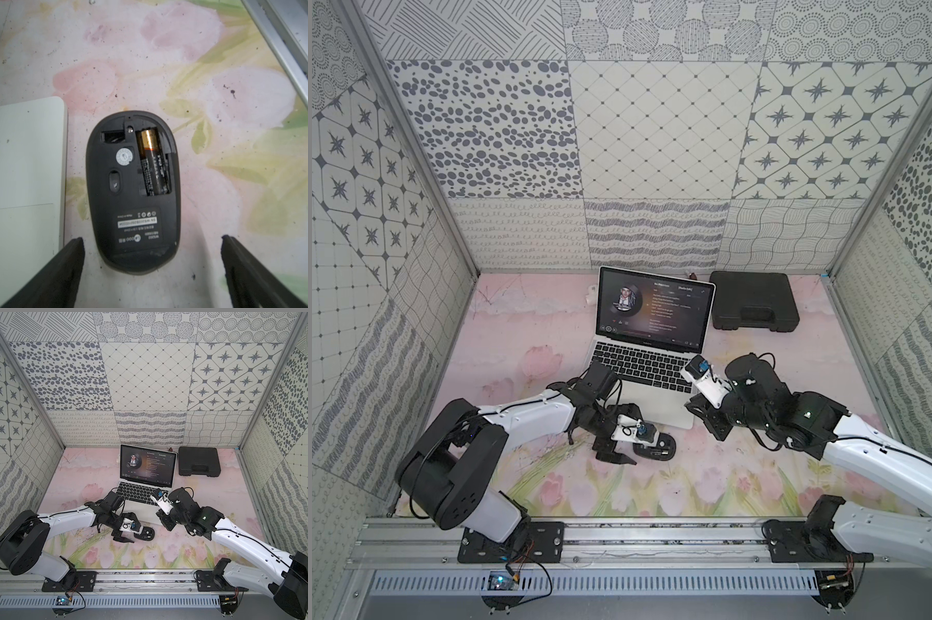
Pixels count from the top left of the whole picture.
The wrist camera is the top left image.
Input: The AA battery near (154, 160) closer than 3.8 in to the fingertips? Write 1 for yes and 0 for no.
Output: 1
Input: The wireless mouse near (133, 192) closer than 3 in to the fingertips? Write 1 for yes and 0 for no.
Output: 1
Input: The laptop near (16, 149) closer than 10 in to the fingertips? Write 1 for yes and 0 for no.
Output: 1
